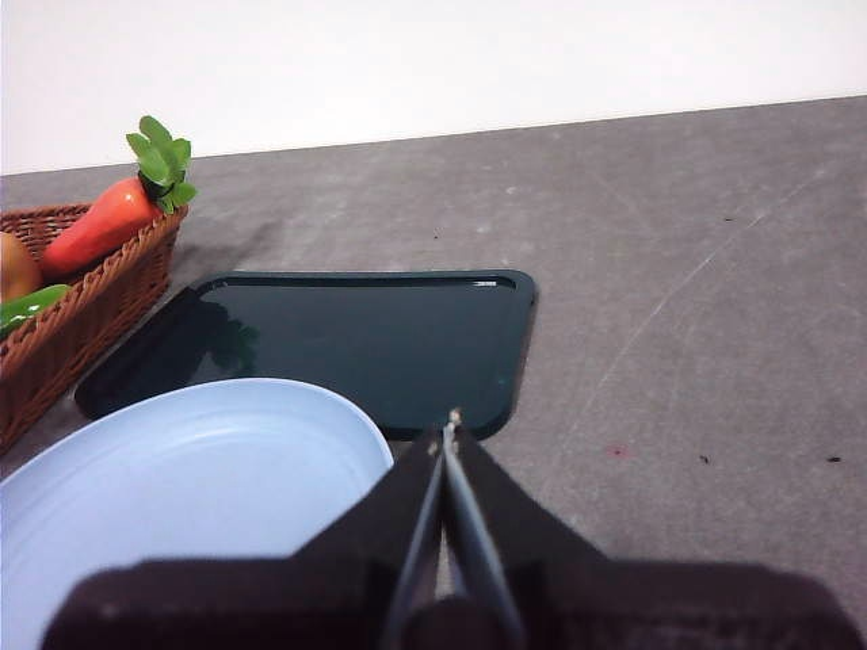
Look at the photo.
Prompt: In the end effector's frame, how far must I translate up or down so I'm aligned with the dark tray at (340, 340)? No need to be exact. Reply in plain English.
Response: It's 8cm down.

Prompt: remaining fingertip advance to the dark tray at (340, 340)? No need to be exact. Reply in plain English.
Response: Around 25cm to go.

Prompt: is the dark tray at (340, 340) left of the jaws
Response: yep

